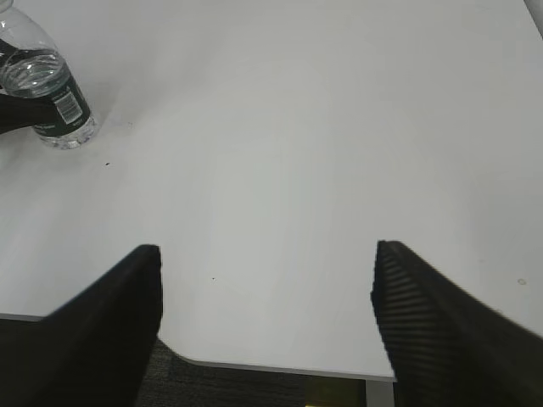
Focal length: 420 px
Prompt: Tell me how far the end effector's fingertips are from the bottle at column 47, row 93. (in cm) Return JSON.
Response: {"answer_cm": 36.7}

